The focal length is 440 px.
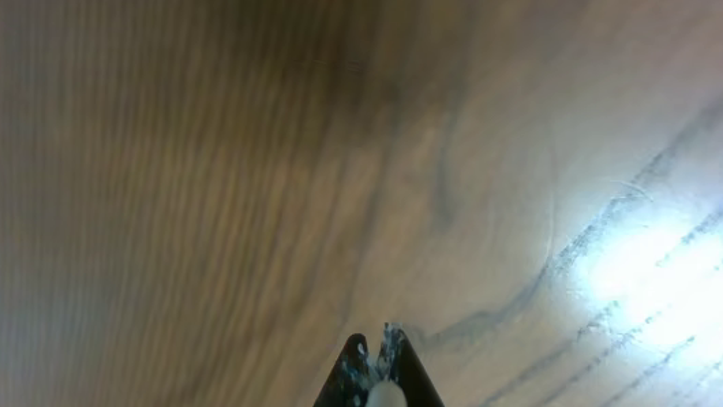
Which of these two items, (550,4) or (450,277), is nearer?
(550,4)

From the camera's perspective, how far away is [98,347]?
0.217 m

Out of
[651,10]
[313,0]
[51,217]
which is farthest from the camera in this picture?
[51,217]

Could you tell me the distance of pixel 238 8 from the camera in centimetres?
14.3

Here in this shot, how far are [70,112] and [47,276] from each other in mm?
86

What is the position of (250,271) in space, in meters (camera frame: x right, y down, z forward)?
(-0.045, 0.027, 0.177)

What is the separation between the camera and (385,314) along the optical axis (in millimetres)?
169

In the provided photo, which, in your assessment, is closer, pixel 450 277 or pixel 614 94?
pixel 614 94

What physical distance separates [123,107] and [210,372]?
12.2 centimetres

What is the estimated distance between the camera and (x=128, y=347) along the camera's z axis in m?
0.212

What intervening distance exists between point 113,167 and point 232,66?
69mm

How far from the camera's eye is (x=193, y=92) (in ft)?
0.514

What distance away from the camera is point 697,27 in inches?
4.51

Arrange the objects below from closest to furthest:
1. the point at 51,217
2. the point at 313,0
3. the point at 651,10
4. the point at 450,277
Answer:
1. the point at 651,10
2. the point at 313,0
3. the point at 450,277
4. the point at 51,217

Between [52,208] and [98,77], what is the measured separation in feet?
0.222

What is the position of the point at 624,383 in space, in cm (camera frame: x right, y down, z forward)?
(9.4, 6.4, 15.4)

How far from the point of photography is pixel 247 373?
0.650ft

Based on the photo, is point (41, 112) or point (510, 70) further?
point (41, 112)

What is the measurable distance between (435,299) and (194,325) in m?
0.109

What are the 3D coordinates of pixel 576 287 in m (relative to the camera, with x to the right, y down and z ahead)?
(0.072, 0.028, 0.146)

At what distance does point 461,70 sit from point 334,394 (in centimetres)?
10.0

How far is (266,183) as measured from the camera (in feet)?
0.531

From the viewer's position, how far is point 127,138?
0.170 metres
